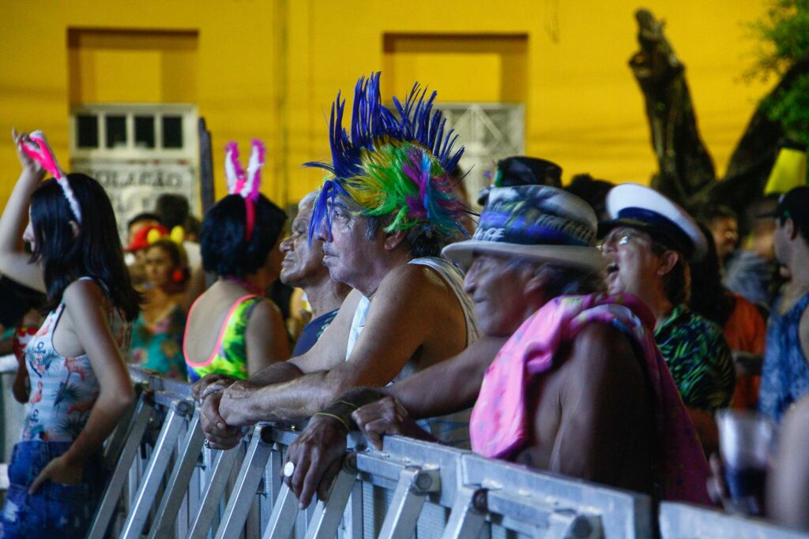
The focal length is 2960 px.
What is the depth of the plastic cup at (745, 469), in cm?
452.5
